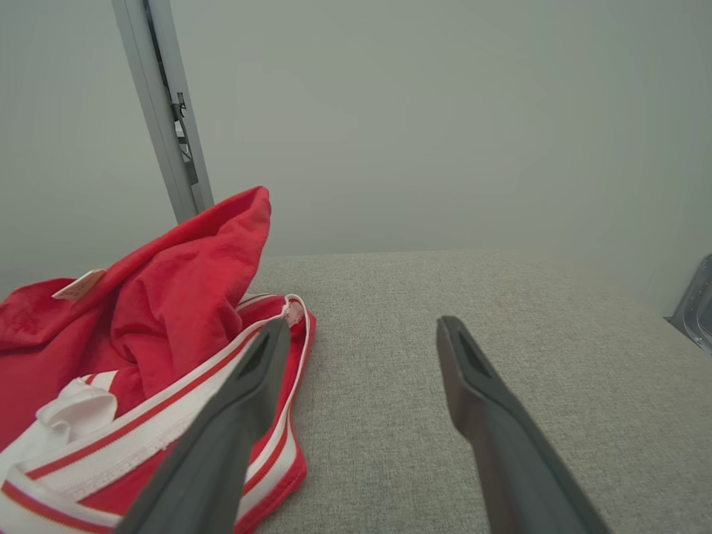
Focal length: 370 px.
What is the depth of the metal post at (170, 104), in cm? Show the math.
True span ≈ 7.6 cm
Opposite edges: (143, 111), (192, 99)
Apparent span = √((192 - 143)² + (111 - 99)²) = 50 px
Distance from the camera = focal length × true span / apparent span = 370 × 7.6 / 50 = 56.2 cm
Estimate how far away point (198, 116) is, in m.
0.557
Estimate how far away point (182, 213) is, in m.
0.632
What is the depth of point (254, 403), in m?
0.079
